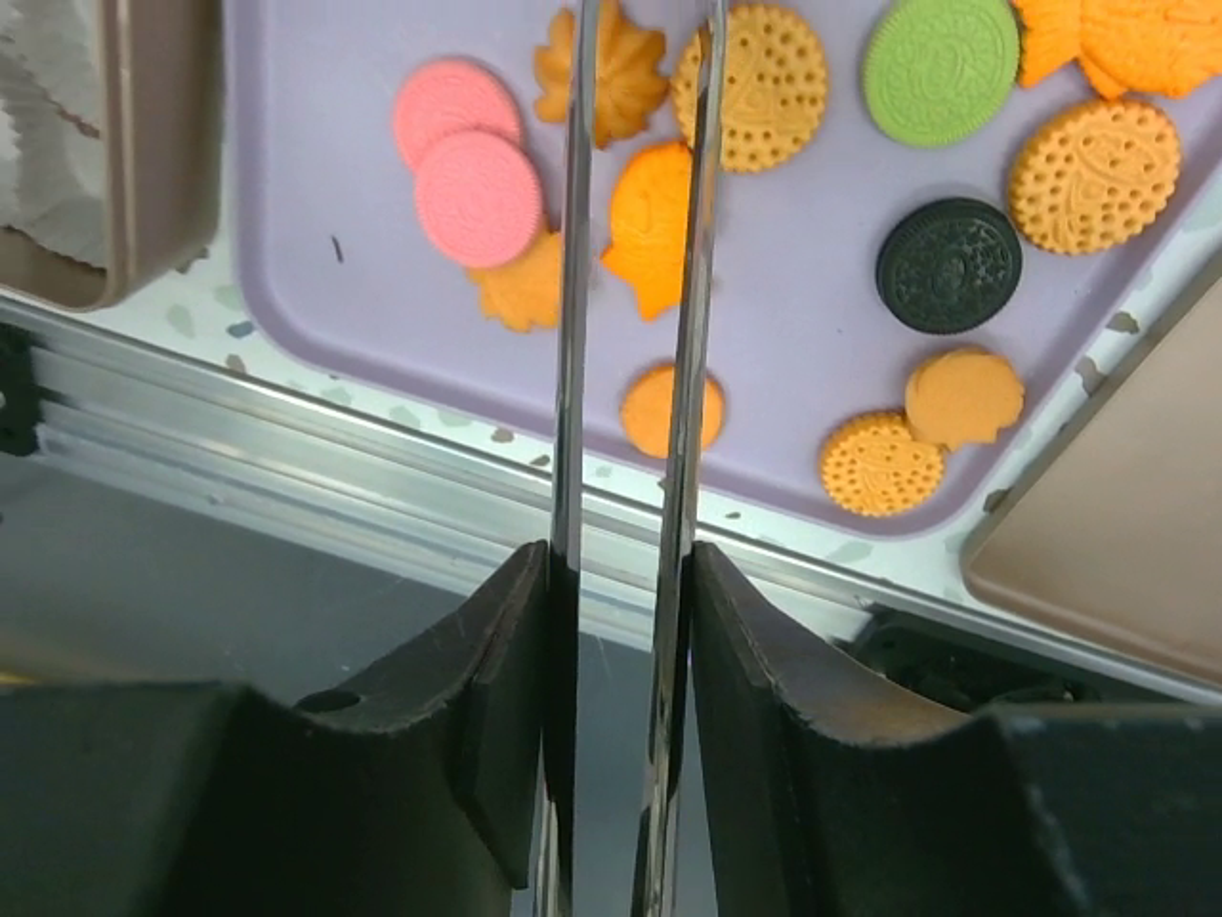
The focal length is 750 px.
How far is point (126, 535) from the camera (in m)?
0.395
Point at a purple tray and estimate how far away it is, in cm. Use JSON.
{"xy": [808, 352], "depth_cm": 28.7}
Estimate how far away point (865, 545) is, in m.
0.345
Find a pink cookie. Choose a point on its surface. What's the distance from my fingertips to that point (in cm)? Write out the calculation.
Where the fingertips would meet: at (619, 560), depth ≈ 14.9 cm
Pink cookie: at (451, 96), depth ≈ 24.6 cm
Ahead = object depth − fingertip depth = 24.6 − 14.9 = 9.7 cm
Right of the fingertips ≈ -5.6 cm
Down from the fingertips ≈ -14.1 cm
Total distance = √(ahead² + right² + down²) = √(9.7² + (-5.6)² + (-14.1)²) = 18.0 cm
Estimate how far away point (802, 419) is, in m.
0.305
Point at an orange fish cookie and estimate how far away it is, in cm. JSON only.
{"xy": [1142, 46], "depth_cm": 20.8}
